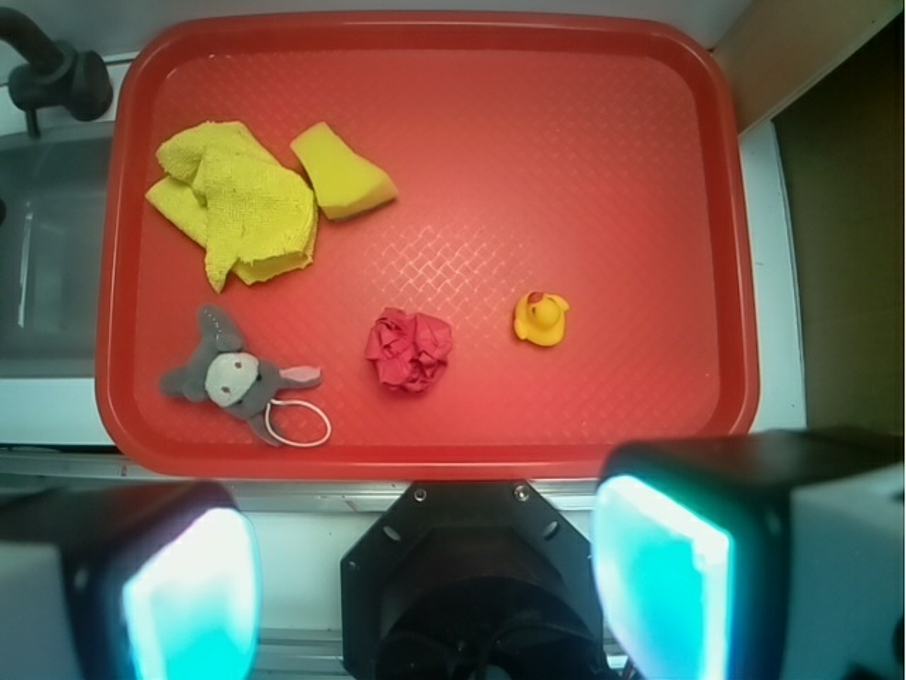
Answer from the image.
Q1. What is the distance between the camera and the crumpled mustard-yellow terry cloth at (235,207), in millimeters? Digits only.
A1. 265

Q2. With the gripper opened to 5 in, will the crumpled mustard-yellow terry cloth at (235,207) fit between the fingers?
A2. yes

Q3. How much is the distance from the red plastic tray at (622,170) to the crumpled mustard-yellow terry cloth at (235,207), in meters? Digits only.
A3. 0.245

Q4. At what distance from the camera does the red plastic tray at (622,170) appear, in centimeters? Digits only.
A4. 30.3

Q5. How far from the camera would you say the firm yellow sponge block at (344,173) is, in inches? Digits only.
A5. 10.6

